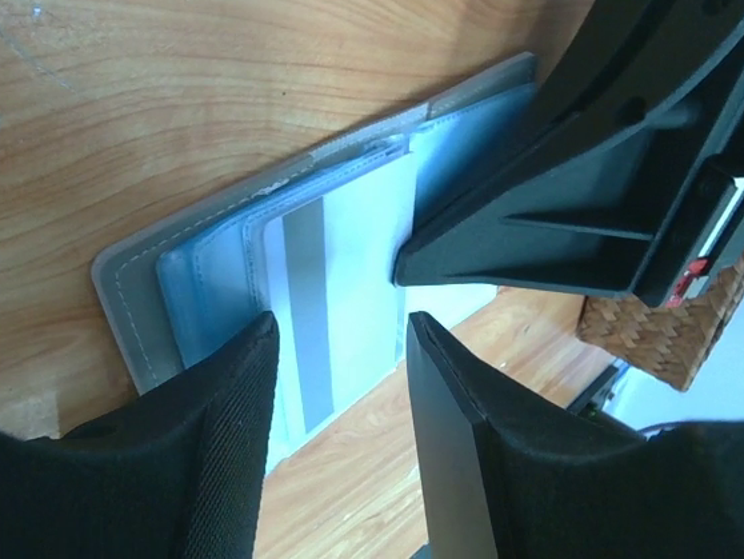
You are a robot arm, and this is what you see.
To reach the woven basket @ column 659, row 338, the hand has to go right.
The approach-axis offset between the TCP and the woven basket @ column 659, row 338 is 118mm.
